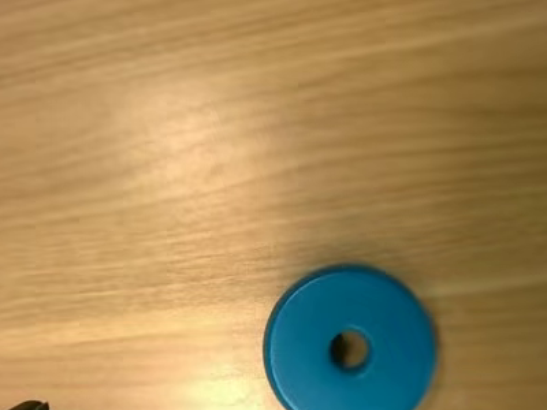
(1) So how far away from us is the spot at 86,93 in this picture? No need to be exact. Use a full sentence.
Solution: The depth of the spot at 86,93 is 25cm.
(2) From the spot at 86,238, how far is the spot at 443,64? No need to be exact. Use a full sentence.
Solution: A string stretched from the spot at 86,238 to the spot at 443,64 would measure 17cm.
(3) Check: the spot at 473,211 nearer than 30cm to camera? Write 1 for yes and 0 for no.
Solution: 1
